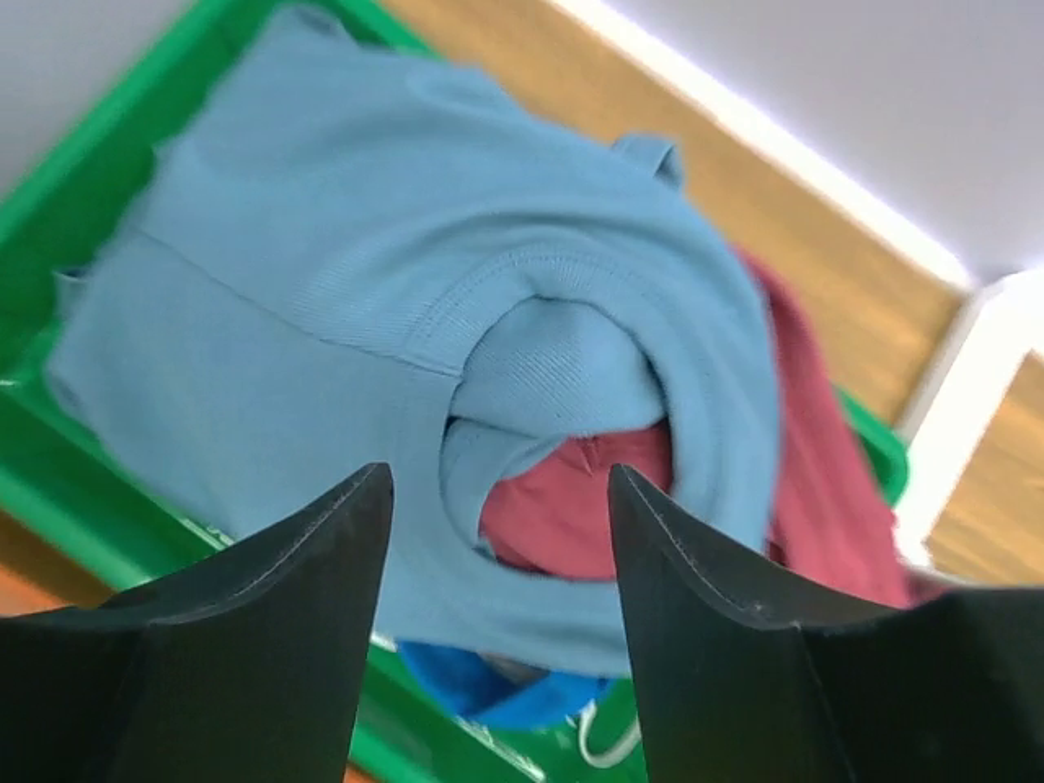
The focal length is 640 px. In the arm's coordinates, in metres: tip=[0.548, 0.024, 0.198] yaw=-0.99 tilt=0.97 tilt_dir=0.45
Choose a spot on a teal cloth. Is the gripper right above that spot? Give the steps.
Teal cloth: pixel (371, 265)
Where the gripper would land: (473, 473)
Error right in the picture ≈ -0.035 m
Error up in the picture ≈ 0.071 m
Picture right, in the arm's axes = (cos(yaw), sin(yaw)) = (cos(-0.99), sin(-0.99)) = (0.549, -0.836)
Picture up, in the arm's axes = (-sin(yaw), cos(yaw)) = (0.836, 0.549)
Move = error right × picture right + error up × picture up = -0.035 × (0.549, -0.836) + 0.071 × (0.836, 0.549) = (0.040, 0.068) m
Target = tip + move = (0.548, 0.024) + (0.040, 0.068) = (0.588, 0.092) m
Length of the move = √(0.040² + 0.068²) = 0.079 m
Lined up (within 0.02 m)? 0.079 ≥ 0.02, so no
